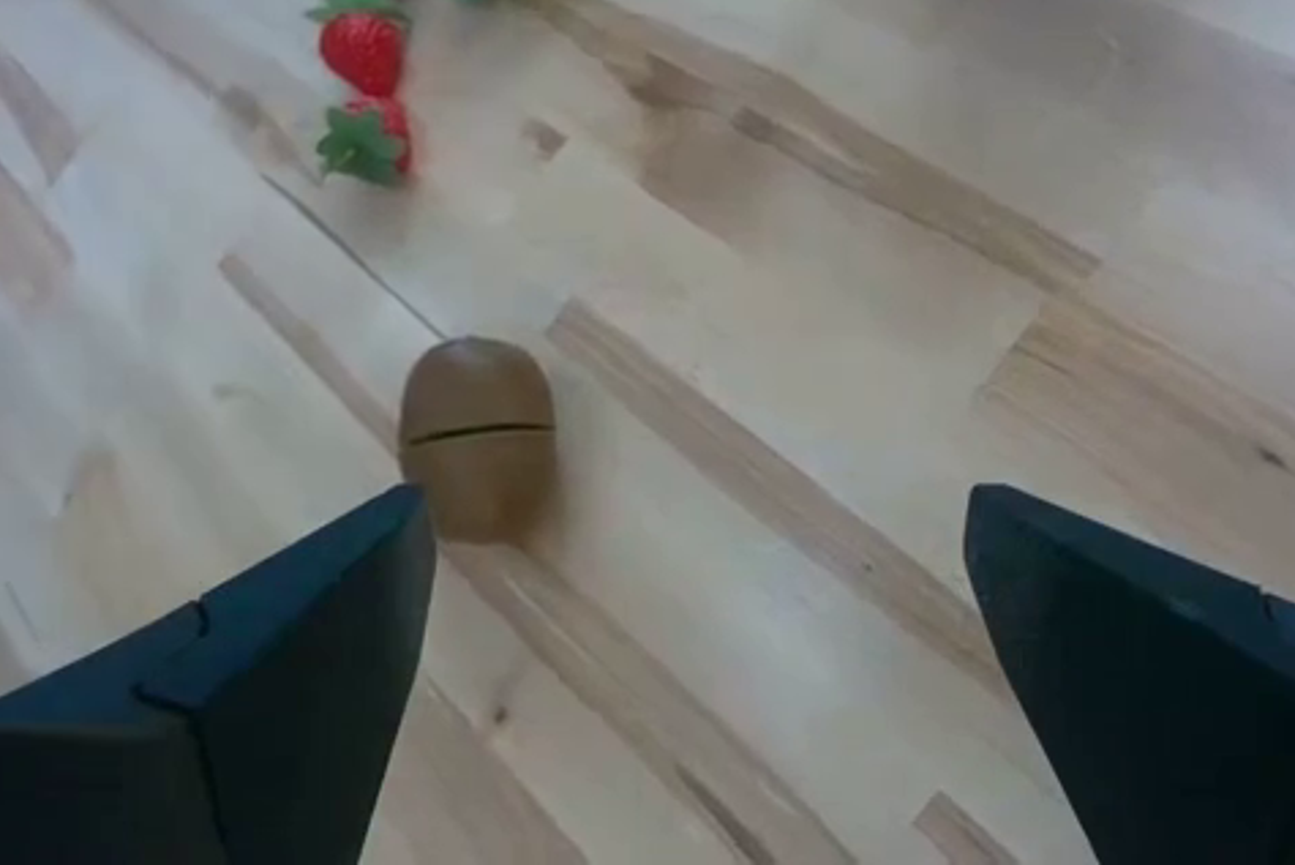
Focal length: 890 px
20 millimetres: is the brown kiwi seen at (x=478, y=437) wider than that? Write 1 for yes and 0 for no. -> 1
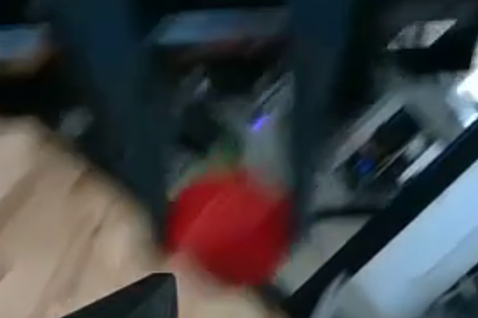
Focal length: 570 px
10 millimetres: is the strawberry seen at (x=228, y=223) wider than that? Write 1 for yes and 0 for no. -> 1
